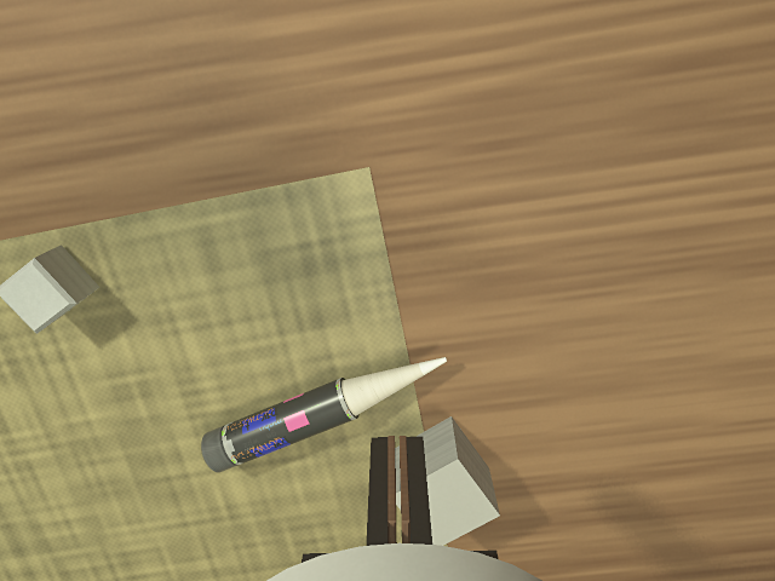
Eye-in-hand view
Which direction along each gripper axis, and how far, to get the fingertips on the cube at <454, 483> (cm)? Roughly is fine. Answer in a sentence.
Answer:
The arm brings its fingertips to the cube at <454, 483> by translating the gripper 2 centimeters to the right, 6 centimeters down and 6 centimeters forward.
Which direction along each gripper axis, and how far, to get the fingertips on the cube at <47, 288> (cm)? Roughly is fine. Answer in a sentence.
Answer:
The arm brings its fingertips to the cube at <47, 288> by translating the gripper 12 centimeters to the left, 1 centimeter up and 7 centimeters forward.
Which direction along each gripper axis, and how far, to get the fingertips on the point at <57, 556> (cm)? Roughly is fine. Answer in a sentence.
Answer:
The arm brings its fingertips to the point at <57, 556> by translating the gripper 15 centimeters to the left, 12 centimeters down and 9 centimeters forward.
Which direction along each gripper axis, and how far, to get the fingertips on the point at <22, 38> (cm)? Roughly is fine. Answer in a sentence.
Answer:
The arm brings its fingertips to the point at <22, 38> by translating the gripper 13 centimeters to the left, 10 centimeters up and 10 centimeters forward.
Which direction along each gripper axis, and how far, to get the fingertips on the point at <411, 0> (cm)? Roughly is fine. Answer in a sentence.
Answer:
The arm brings its fingertips to the point at <411, 0> by translating the gripper 1 centimeter to the right, 11 centimeters up and 9 centimeters forward.
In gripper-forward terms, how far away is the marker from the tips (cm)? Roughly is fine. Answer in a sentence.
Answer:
The fingertips would come level with the marker after a forward move of 7 centimeters.
